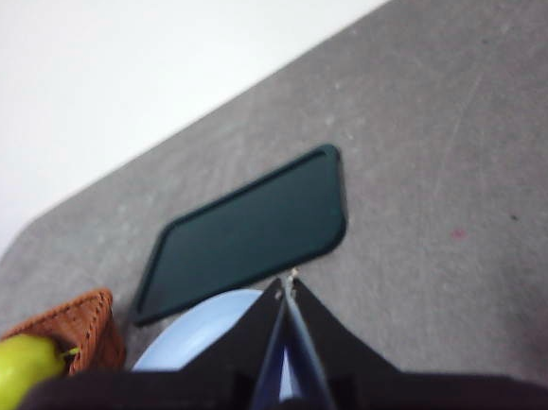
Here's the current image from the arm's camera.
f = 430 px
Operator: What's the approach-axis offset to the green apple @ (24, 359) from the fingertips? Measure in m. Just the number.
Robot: 0.237
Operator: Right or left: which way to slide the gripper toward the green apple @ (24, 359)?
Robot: left
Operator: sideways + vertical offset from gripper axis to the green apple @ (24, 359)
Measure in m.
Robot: 0.261 left, 0.223 down
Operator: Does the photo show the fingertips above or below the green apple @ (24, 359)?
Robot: above
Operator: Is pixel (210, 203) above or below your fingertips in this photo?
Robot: above
